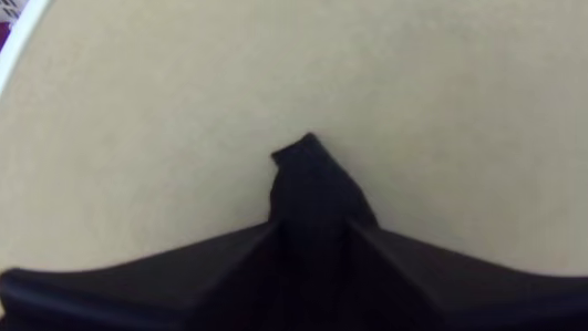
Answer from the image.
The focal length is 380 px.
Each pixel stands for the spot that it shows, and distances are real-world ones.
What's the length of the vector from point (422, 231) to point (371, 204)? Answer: 0.9 inches
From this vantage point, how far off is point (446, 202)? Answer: 5.6 inches
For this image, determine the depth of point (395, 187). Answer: 5.6 inches
